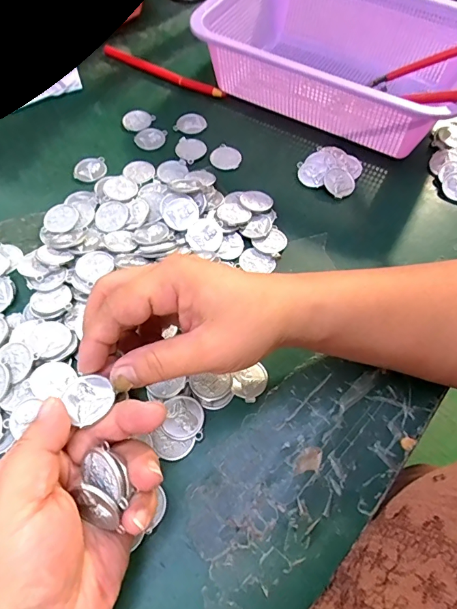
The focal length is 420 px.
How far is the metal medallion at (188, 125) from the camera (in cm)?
42.9
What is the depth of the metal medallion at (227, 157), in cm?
40.5
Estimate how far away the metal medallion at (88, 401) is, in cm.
22.1
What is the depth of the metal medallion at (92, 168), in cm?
39.6
